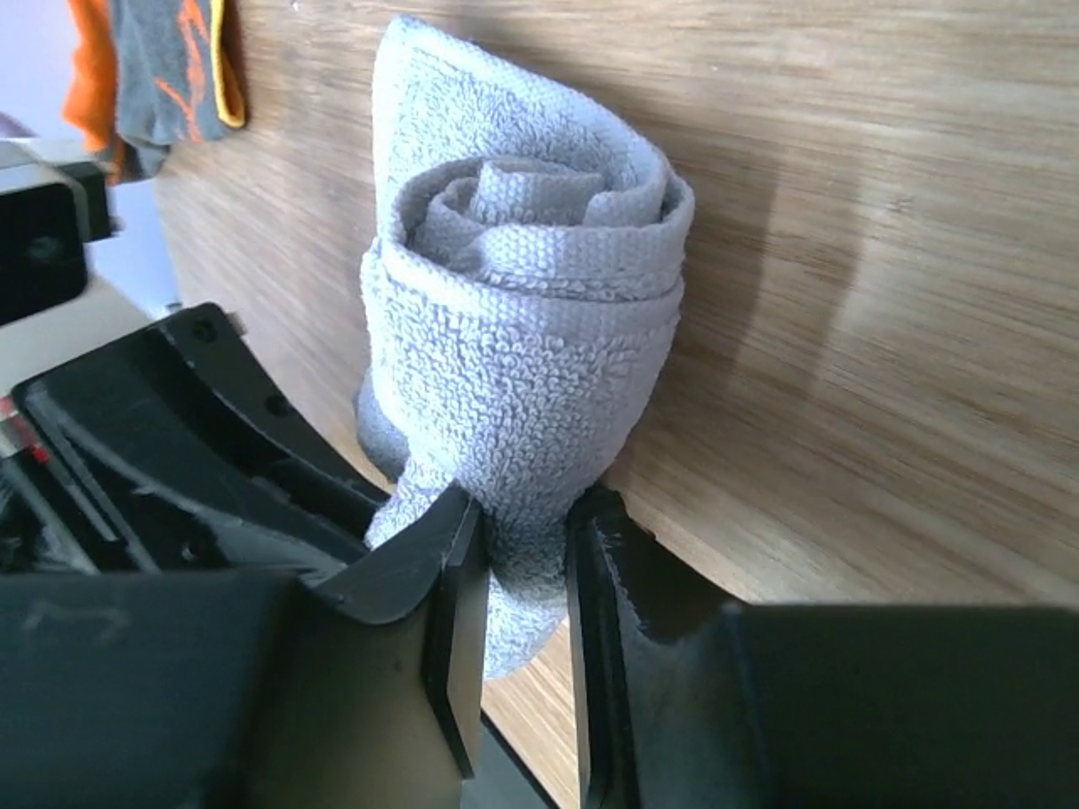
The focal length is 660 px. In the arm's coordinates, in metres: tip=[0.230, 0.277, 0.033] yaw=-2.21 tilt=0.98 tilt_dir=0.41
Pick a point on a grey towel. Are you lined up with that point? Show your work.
Grey towel: pixel (523, 273)
Spot straight below the gripper: (605, 452)
Gap right in the image ≈ 0.022 m, after correcting for the viewing angle (in raw pixels, the point is left of the landing spot)
Gap up in the image ≈ 0.056 m
Image right, in the arm's axes = (cos(yaw), sin(yaw)) = (cos(-2.21), sin(-2.21)) = (-0.597, -0.803)
Image up, in the arm's axes = (-sin(yaw), cos(yaw)) = (0.803, -0.597)
Move = gap right × image right + gap up × image up = 0.022 × (-0.597, -0.803) + 0.056 × (0.803, -0.597) = (0.032, -0.051) m
New position = tip + move = (0.230, 0.277) + (0.032, -0.051) = (0.262, 0.226) m
Distance to move = √(0.032² + (-0.051)²) = 0.060 m
Lined up (within 0.02 m)? 0.060 ≥ 0.02, so no
